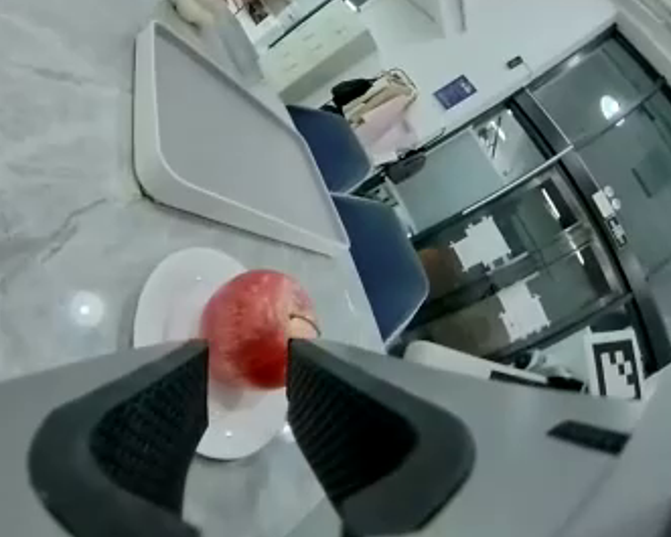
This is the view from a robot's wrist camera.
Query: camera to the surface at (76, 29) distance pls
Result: 14.6 cm
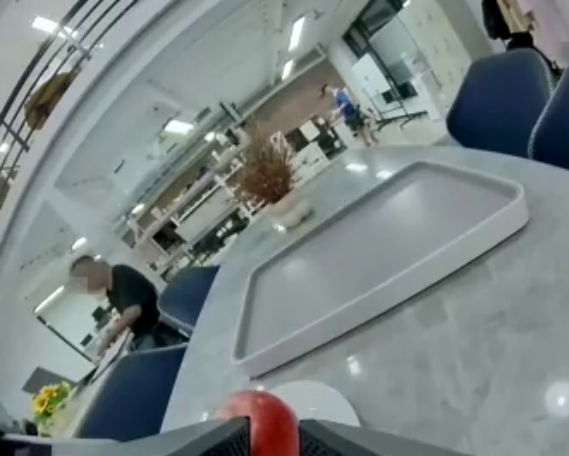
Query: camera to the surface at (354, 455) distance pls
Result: 5.4 cm
